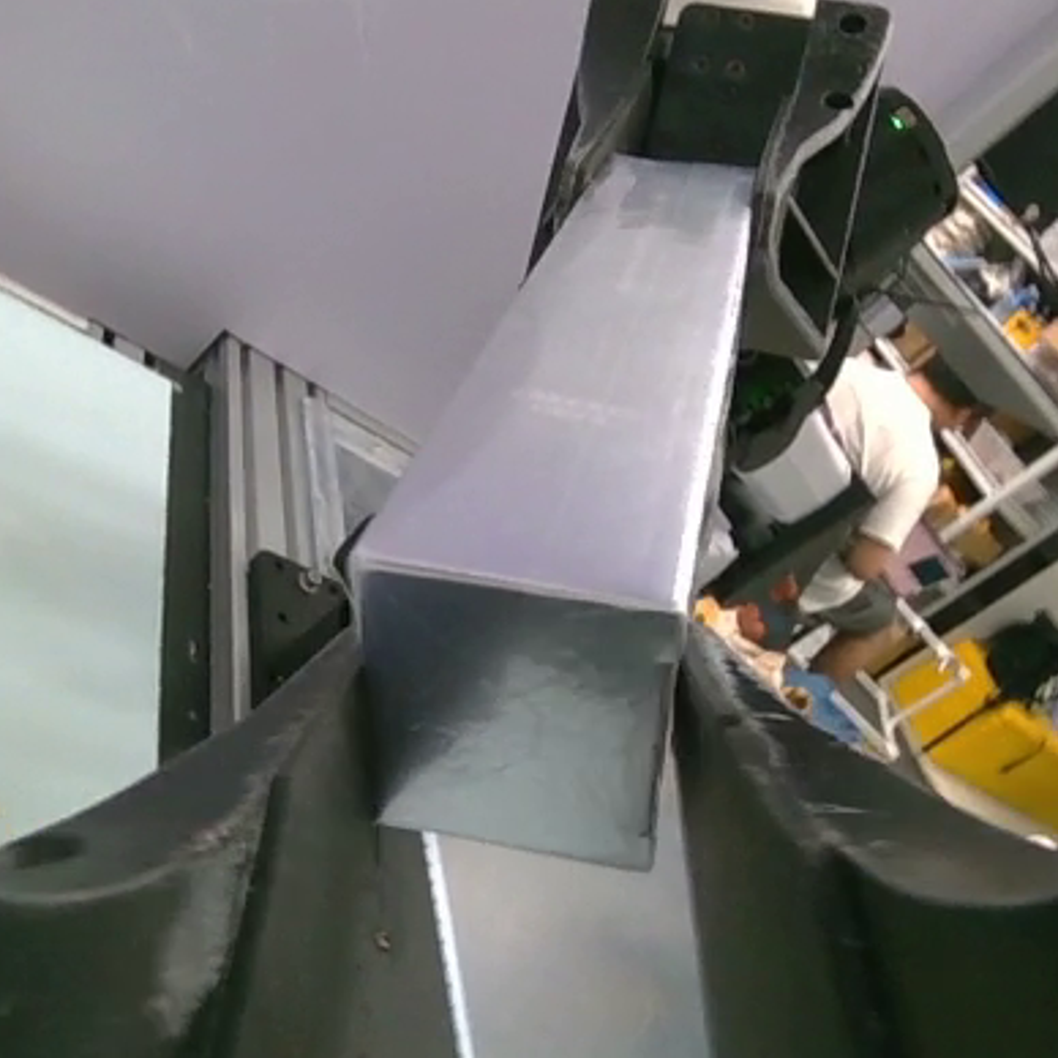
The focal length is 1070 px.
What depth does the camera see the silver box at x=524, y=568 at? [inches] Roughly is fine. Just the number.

5

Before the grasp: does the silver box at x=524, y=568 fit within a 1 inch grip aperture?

Nope.

